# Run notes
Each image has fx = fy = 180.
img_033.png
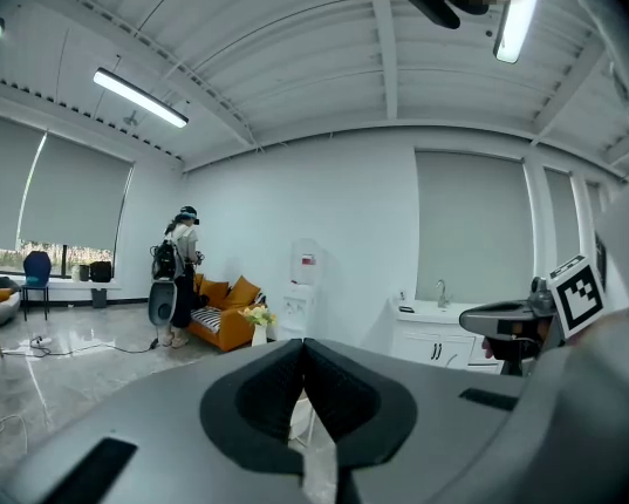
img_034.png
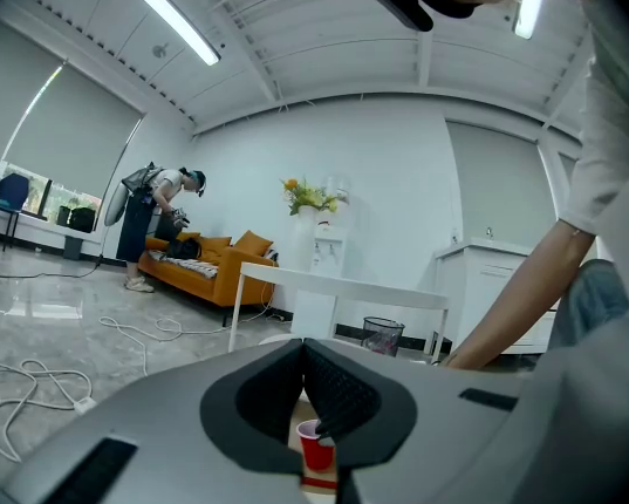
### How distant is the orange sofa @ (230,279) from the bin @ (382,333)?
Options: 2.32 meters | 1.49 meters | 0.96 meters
0.96 meters

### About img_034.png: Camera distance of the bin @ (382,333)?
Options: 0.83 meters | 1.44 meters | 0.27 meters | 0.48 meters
0.83 meters

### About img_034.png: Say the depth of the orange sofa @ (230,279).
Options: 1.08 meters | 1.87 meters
1.08 meters

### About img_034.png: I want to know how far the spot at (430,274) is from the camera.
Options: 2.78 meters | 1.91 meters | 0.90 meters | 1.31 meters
1.31 meters

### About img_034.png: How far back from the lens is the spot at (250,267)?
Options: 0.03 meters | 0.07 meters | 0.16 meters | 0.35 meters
0.35 meters

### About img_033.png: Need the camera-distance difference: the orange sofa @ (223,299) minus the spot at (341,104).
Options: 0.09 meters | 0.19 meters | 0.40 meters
0.40 meters

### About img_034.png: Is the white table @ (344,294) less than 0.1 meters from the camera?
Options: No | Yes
No

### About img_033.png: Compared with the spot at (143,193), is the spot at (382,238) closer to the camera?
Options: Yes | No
Yes

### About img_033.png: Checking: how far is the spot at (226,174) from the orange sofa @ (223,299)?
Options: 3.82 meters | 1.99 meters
1.99 meters

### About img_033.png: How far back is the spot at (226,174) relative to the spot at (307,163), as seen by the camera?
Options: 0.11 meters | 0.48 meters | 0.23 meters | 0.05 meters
0.48 meters

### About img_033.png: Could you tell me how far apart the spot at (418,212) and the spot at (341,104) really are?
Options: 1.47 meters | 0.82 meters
1.47 meters

